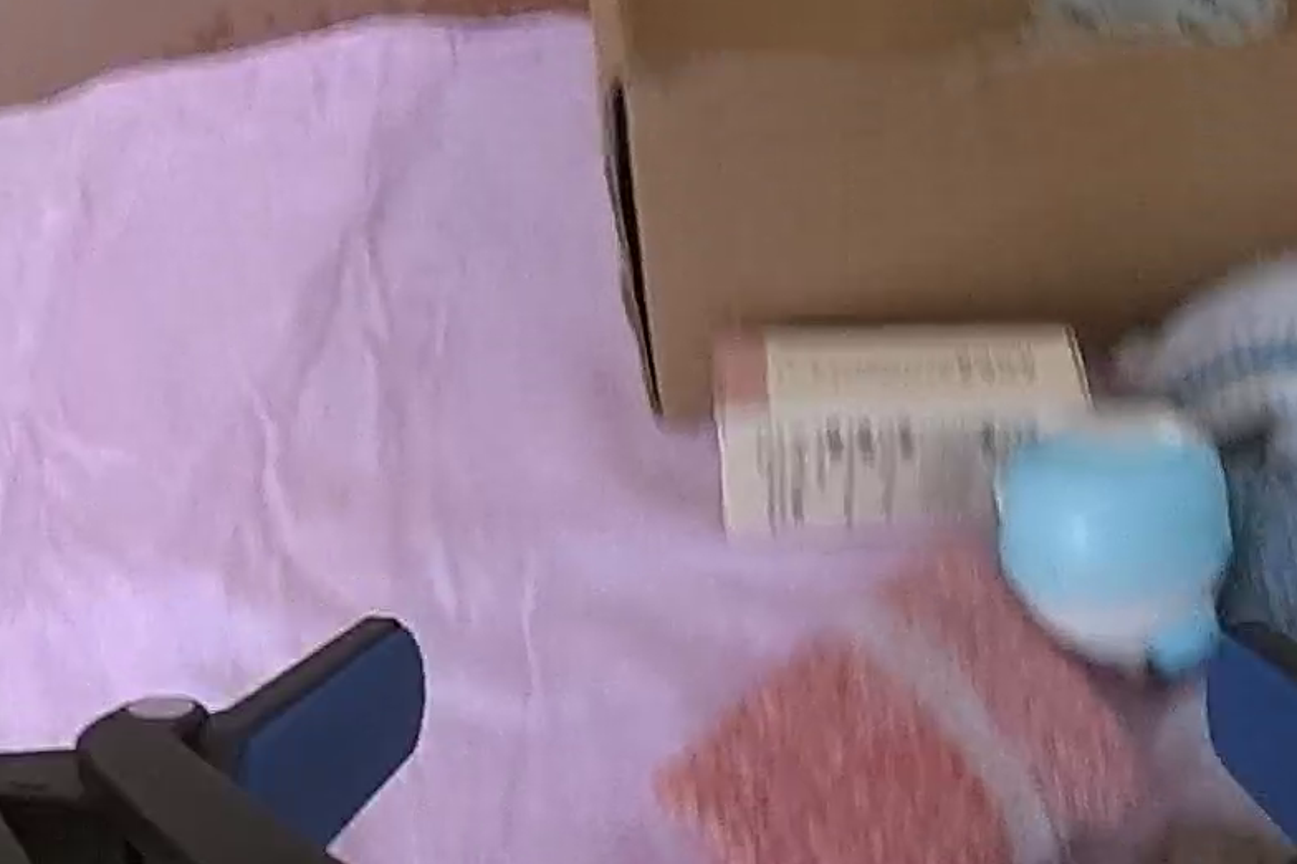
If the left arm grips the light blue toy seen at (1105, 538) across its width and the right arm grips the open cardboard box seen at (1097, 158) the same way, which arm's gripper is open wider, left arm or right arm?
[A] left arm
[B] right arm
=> B
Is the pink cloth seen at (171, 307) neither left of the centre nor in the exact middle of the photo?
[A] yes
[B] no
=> B
